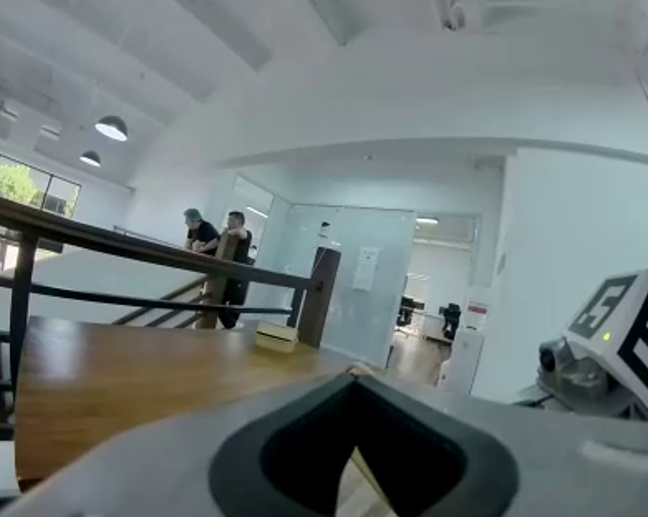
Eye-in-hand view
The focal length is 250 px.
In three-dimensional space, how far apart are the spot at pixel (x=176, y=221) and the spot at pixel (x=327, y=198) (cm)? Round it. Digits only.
234

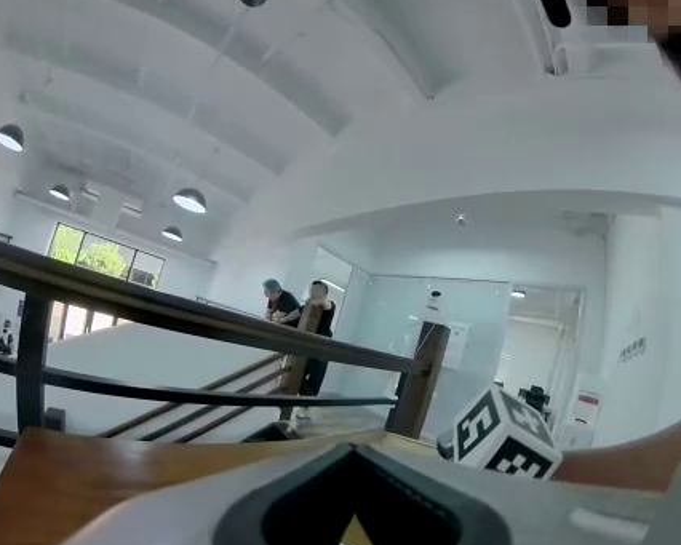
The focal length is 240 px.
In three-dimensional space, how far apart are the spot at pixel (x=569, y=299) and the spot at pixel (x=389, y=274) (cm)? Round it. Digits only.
290

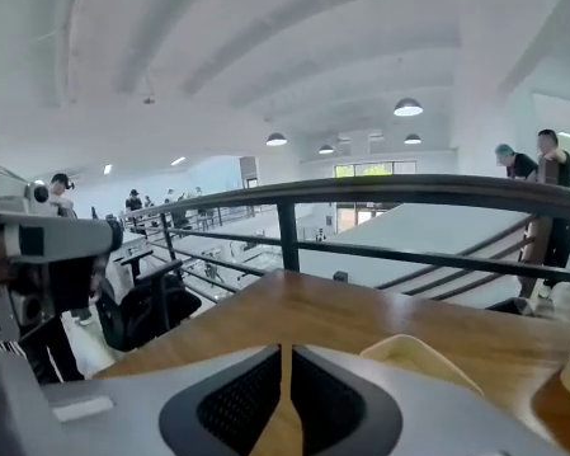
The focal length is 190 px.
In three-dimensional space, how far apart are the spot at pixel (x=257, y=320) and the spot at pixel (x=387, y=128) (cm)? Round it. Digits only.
609

